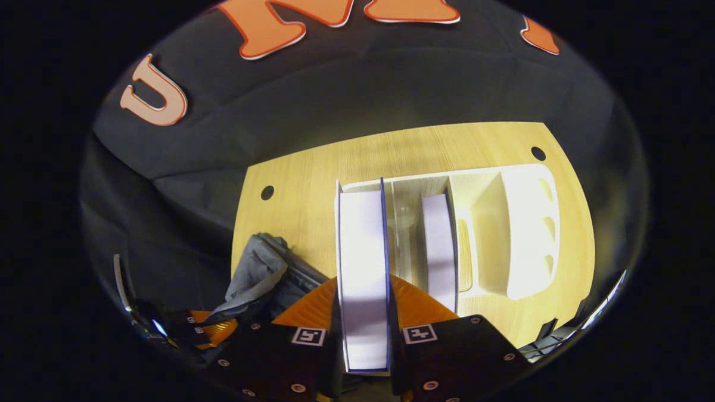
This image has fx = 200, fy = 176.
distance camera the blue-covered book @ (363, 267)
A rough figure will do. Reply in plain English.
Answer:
The depth is 5 inches.
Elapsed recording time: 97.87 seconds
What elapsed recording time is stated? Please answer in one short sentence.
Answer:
The stated elapsed recording time is 97.87 seconds.
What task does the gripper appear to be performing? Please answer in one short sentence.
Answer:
The gripper appears to be placing a book into a white organizer or removing one from it.
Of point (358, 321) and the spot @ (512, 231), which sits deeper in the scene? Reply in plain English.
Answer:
Looks like the spot @ (512, 231).
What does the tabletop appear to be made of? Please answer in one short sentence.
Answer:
The tabletop appears to be made of light-coloured wood.
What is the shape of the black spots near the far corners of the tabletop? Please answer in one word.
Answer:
Round
